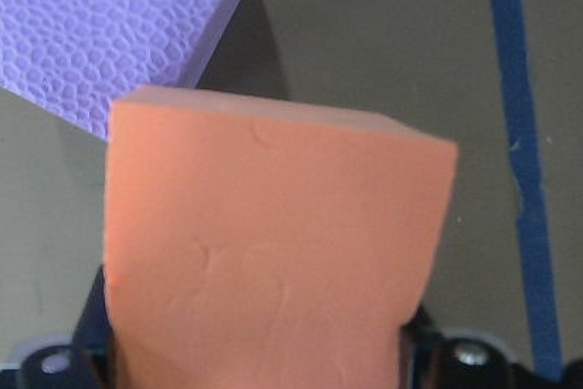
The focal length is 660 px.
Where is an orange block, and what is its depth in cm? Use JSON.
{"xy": [274, 277], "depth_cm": 12.6}
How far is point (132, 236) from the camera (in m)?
0.128
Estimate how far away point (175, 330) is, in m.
0.129
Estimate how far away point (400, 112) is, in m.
0.231
